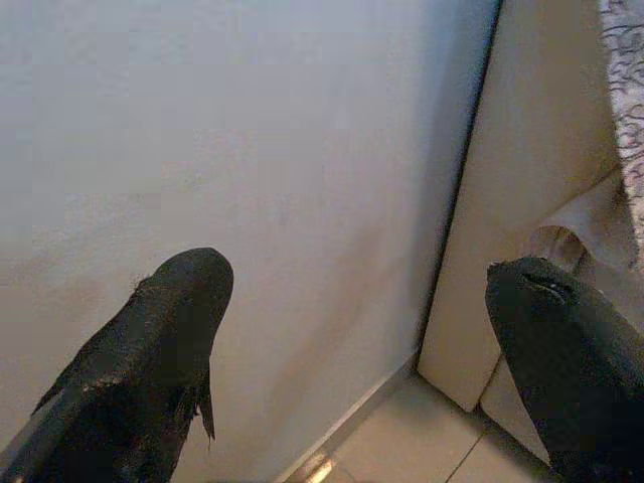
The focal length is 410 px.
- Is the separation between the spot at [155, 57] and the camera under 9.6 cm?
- Nope
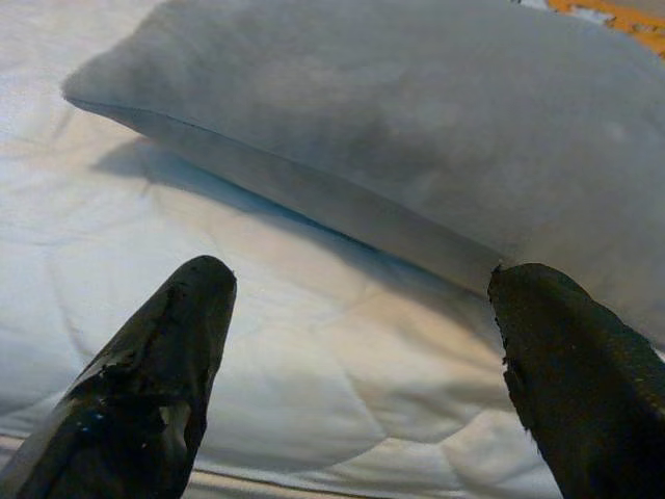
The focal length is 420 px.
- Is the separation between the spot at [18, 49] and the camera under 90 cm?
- Yep
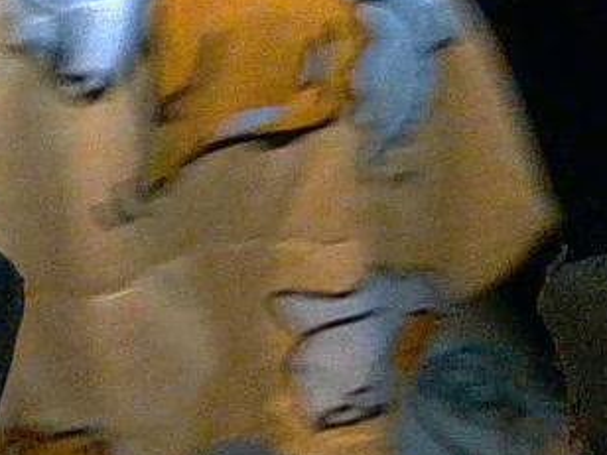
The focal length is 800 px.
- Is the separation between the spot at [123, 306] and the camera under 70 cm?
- Yep
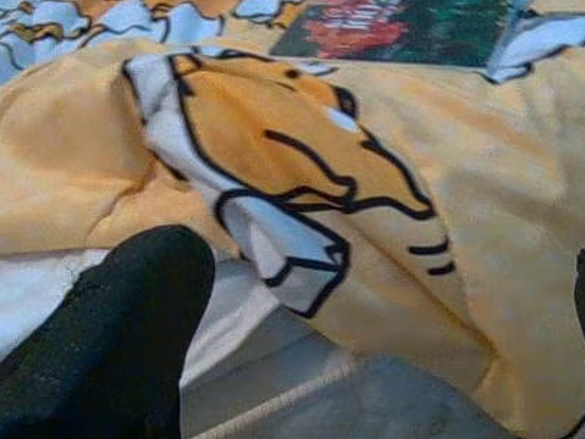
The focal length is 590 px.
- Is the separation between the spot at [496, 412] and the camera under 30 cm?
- Nope
